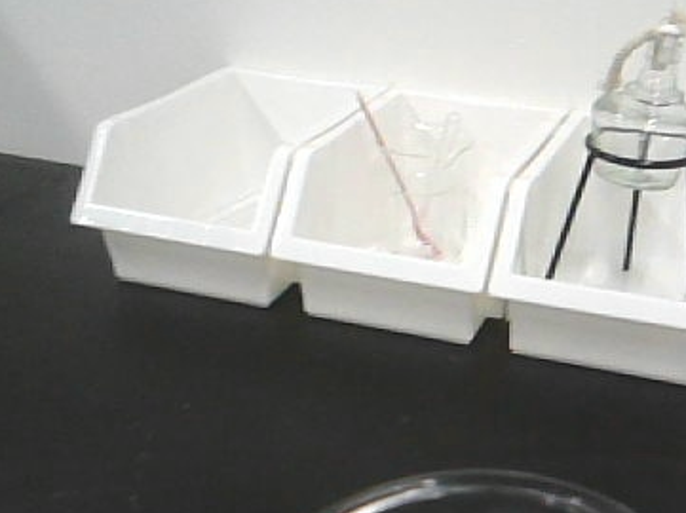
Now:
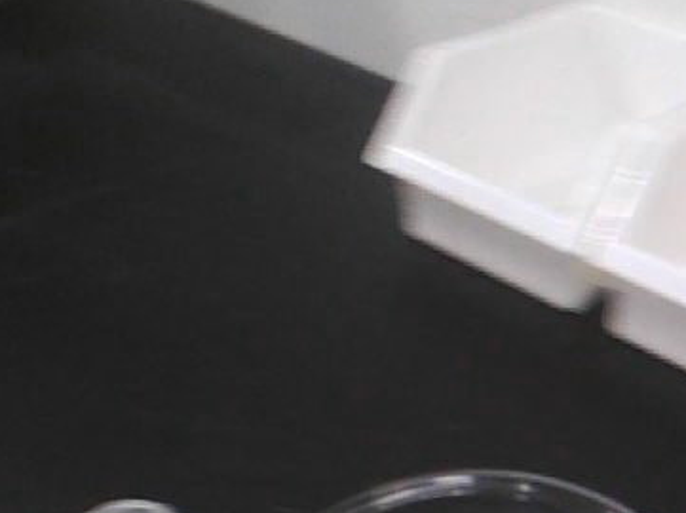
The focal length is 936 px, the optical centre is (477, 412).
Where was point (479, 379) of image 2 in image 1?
[206, 367]
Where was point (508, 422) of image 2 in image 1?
[237, 391]
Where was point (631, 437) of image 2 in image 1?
[337, 379]
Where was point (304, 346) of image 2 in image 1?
[48, 378]
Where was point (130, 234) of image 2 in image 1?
out of view
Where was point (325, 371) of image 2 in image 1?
[72, 391]
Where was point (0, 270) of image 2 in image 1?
out of view
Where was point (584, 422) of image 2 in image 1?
[298, 378]
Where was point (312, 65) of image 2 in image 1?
out of view
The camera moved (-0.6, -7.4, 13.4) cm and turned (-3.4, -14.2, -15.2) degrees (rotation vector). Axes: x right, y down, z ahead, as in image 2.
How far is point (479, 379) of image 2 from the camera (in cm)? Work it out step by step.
Same point in image 1: (206, 367)
Lens distortion: small
With the camera's turn undone = (206, 367) rotated by (3.4, 14.2, 15.2) degrees = (469, 277)
Disparity in y = 277 - 379 = -102 px
Pixels from centre = 277 - 412 = -135 px
Depth = (focal length × move down - pixels from centre × move ahead) / disparity = (936 × (-7.4) - (-135) × 13.4) / (-102) = (-6926.4 - (-1809)) / (-102) = -5117.4 / (-102) = 50.2 cm
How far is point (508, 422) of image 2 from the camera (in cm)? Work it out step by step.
Same point in image 1: (237, 391)
Lens distortion: small
With the camera's turn undone = (237, 391) rotated by (3.4, 14.2, 15.2) degrees = (492, 307)
Disparity in y = 307 - 422 = -115 px
Pixels from centre = 307 - 412 = -105 px
Depth = (focal length × move down - pixels from centre × move ahead) / disparity = (936 × (-7.4) - (-105) × 13.4) / (-115) = (-6926.4 - (-1407)) / (-115) = -5519.4 / (-115) = 48.0 cm
